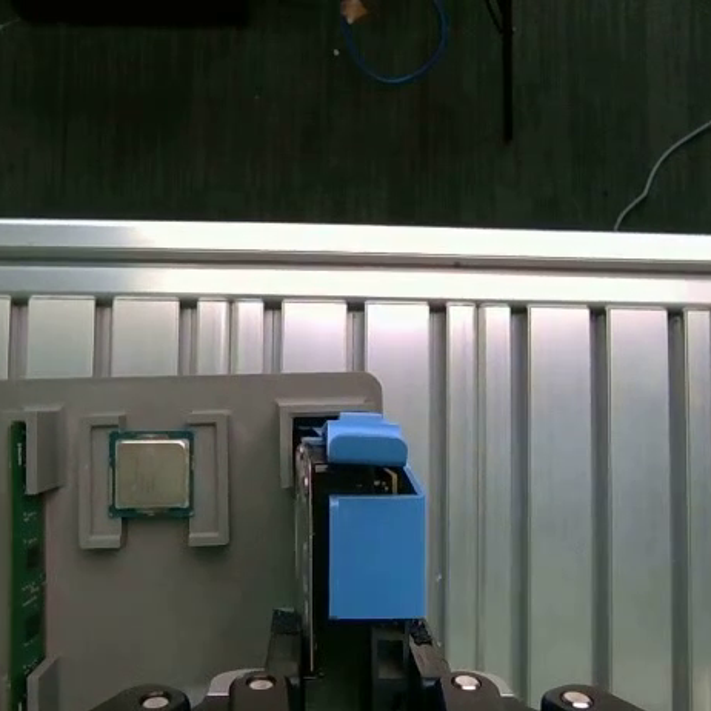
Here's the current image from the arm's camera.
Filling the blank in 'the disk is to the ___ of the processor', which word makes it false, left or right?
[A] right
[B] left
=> [B] left
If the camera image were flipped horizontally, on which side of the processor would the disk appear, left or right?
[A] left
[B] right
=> [A] left
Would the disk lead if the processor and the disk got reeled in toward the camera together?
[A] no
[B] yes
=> [B] yes
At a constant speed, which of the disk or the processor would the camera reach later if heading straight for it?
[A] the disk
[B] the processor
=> [B] the processor
